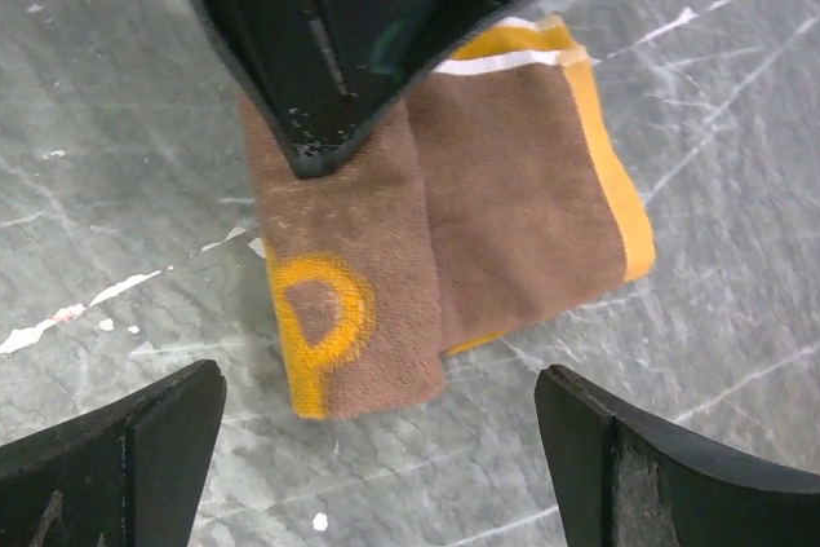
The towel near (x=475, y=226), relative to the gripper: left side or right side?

right

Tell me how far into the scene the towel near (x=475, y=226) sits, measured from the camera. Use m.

0.231 m

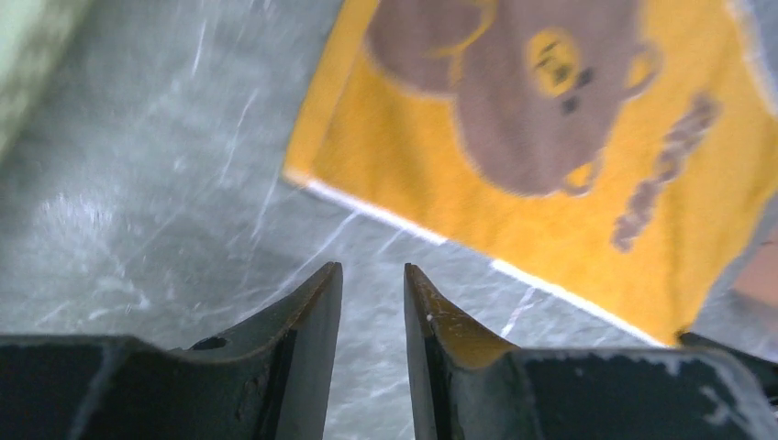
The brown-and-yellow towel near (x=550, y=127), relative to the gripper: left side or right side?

right

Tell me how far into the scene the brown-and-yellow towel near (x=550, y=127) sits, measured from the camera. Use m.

0.256 m

